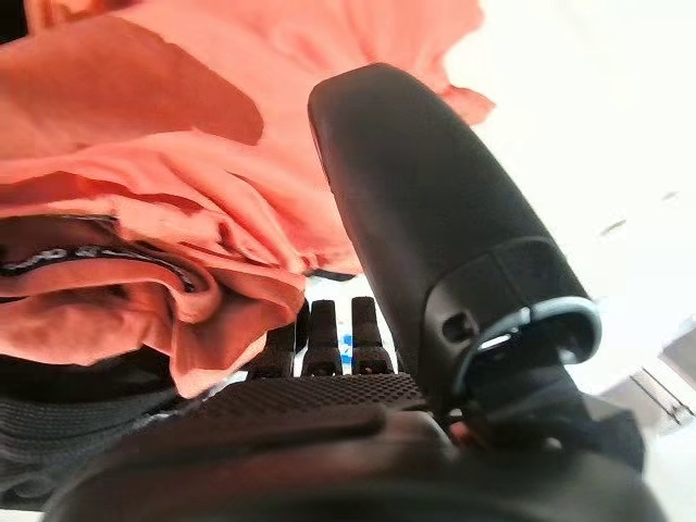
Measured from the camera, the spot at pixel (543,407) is 4.8 centimeters away.
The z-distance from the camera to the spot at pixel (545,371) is 5.0 centimeters.
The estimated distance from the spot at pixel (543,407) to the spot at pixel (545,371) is 0.5 centimeters.
